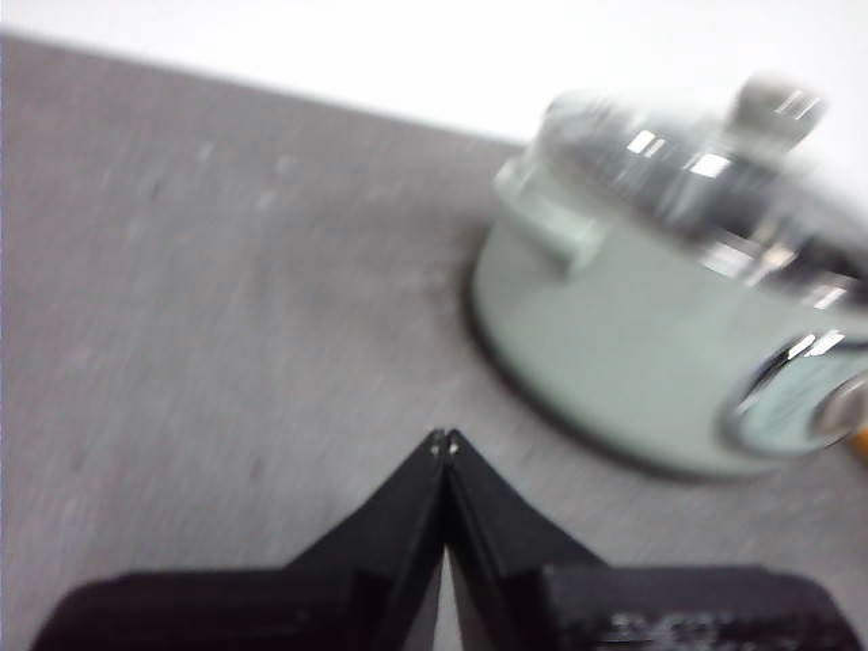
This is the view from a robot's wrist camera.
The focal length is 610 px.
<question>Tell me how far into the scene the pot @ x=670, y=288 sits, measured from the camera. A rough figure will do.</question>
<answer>Roughly 29 centimetres from the viewpoint.</answer>
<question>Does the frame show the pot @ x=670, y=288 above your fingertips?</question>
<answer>Yes.</answer>
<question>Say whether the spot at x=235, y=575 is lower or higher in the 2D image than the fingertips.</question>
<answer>In the 2D image, the spot at x=235, y=575 appears lower than the fingertips.</answer>
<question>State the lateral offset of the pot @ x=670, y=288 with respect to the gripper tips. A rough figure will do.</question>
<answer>That's 11 centimetres right.</answer>
